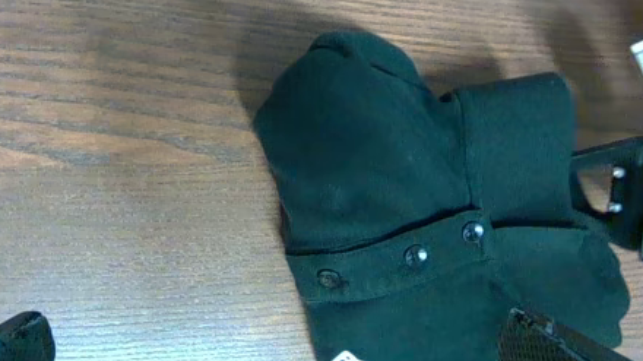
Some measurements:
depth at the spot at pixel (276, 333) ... 29.0 cm
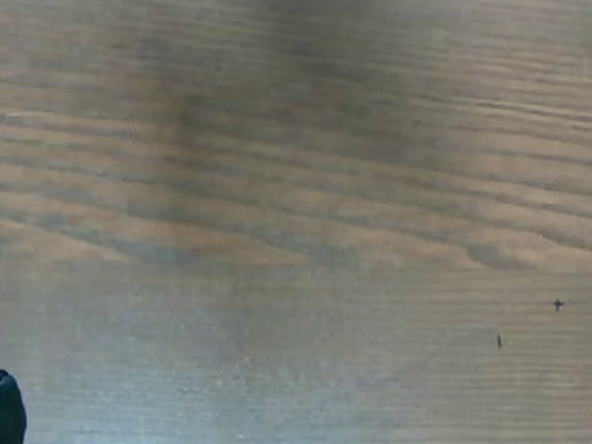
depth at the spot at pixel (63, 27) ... 31.1 cm
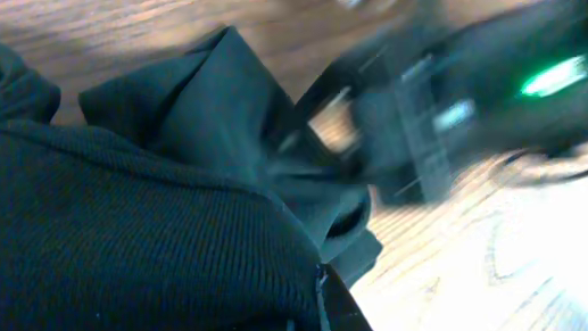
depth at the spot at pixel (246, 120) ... 24.5 cm
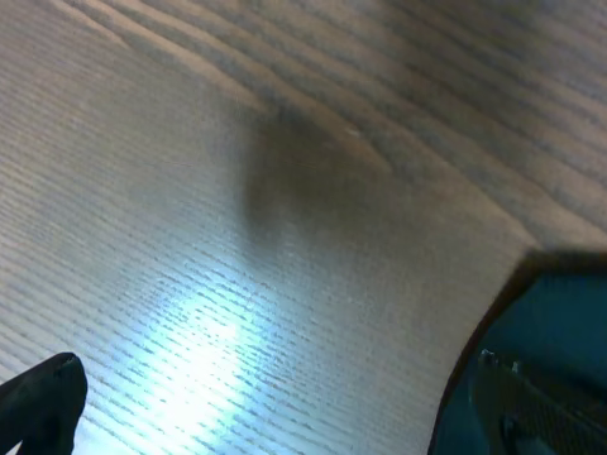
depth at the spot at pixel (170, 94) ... 18.9 cm
